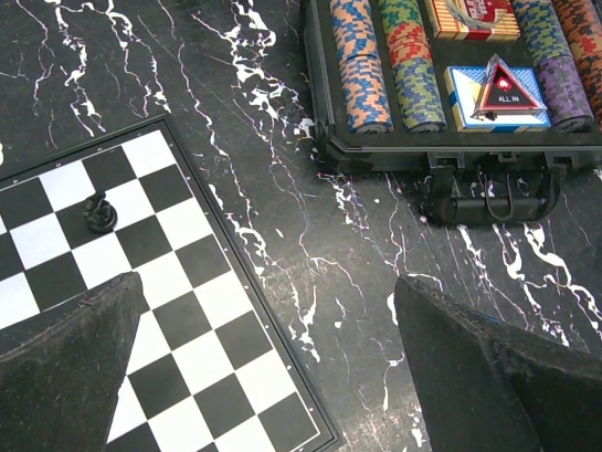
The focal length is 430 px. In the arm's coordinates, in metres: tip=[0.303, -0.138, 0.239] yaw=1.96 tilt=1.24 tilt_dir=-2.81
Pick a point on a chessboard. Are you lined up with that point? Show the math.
Chessboard: pixel (221, 413)
Going straight down, the gripper lands at: (228, 345)
Error right in the picture ≈ -0.003 m
Error up in the picture ≈ -0.050 m
Picture right, in the arm's axes = (cos(yaw), sin(yaw)) = (cos(1.96), sin(1.96)) = (-0.379, 0.925)
Picture up, in the arm's axes = (-sin(yaw), cos(yaw)) = (-0.925, -0.379)
Move = error right · picture right + error up · picture up = -0.003 · (-0.379, 0.925) + (-0.050) · (-0.925, -0.379) = (0.047, 0.016) m
Target = tip + move = (0.303, -0.138) + (0.047, 0.016) = (0.350, -0.122) m
Length of the move = √(0.047² + 0.016²) = 0.050 m
Lined up (within 0.02 m)? 0.050 ≥ 0.02, so no
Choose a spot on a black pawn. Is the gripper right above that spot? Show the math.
Black pawn: pixel (101, 214)
Going straight down, the gripper lands at: (228, 345)
Error right in the picture ≈ -0.105 m
Error up in the picture ≈ 0.094 m
Picture right, in the arm's axes = (cos(yaw), sin(yaw)) = (cos(1.96), sin(1.96)) = (-0.379, 0.925)
Picture up, in the arm's axes = (-sin(yaw), cos(yaw)) = (-0.925, -0.379)
Move = error right · picture right + error up · picture up = -0.105 · (-0.379, 0.925) + 0.094 · (-0.925, -0.379) = (-0.047, -0.133) m
Target = tip + move = (0.303, -0.138) + (-0.047, -0.133) = (0.256, -0.271) m
Length of the move = √((-0.047)² + (-0.133)²) = 0.141 m
Lined up (within 0.02 m)? 0.141 ≥ 0.02, so no
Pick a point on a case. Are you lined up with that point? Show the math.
Case: pixel (452, 156)
Going straight down, the gripper lands at: (228, 345)
Error right in the picture ≈ 0.190 m
Error up in the picture ≈ 0.164 m
Picture right, in the arm's axes = (cos(yaw), sin(yaw)) = (cos(1.96), sin(1.96)) = (-0.379, 0.925)
Picture up, in the arm's axes = (-sin(yaw), cos(yaw)) = (-0.925, -0.379)
Move = error right · picture right + error up · picture up = 0.190 · (-0.379, 0.925) + 0.164 · (-0.925, -0.379) = (-0.224, 0.114) m
Target = tip + move = (0.303, -0.138) + (-0.224, 0.114) = (0.079, -0.024) m
Length of the move = √((-0.224)² + 0.114²) = 0.251 m
Lined up (within 0.02 m)? 0.251 ≥ 0.02, so no
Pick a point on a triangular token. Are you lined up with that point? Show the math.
Triangular token: pixel (504, 95)
Going straight down, the gripper lands at: (228, 345)
Error right in the picture ≈ 0.239 m
Error up in the picture ≈ 0.221 m
Picture right, in the arm's axes = (cos(yaw), sin(yaw)) = (cos(1.96), sin(1.96)) = (-0.379, 0.925)
Picture up, in the arm's axes = (-sin(yaw), cos(yaw)) = (-0.925, -0.379)
Move = error right · picture right + error up · picture up = 0.239 · (-0.379, 0.925) + 0.221 · (-0.925, -0.379) = (-0.295, 0.137) m
Target = tip + move = (0.303, -0.138) + (-0.295, 0.137) = (0.008, -0.001) m
Length of the move = √((-0.295)² + 0.137²) = 0.325 m
Lined up (within 0.02 m)? 0.325 ≥ 0.02, so no
